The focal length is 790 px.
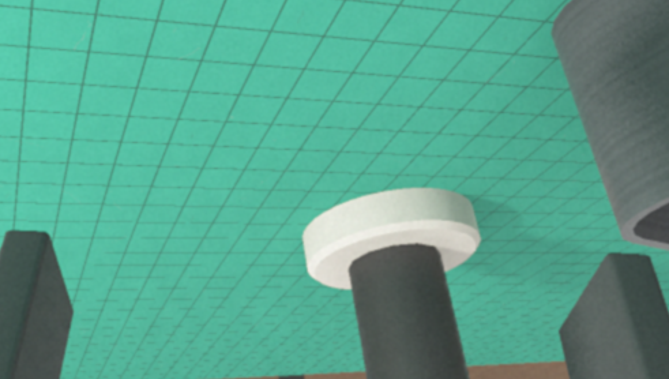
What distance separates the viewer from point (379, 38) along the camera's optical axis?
0.882 ft

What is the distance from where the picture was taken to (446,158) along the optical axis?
0.361 m

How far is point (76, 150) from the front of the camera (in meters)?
0.299

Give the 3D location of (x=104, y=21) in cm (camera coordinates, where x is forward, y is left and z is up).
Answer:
(23.5, 7.0, 5.1)

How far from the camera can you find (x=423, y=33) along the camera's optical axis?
0.888 feet

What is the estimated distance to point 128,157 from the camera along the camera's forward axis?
0.311 m

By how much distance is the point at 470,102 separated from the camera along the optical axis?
319 mm

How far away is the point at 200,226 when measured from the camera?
0.384 m

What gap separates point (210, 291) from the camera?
47.2cm

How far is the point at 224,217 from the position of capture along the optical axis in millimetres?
379

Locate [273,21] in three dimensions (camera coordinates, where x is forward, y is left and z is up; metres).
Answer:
(0.250, 0.020, 0.053)

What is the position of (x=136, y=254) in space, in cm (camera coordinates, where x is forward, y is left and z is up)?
(40.2, 10.3, -3.4)

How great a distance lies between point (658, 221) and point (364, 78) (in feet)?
0.362
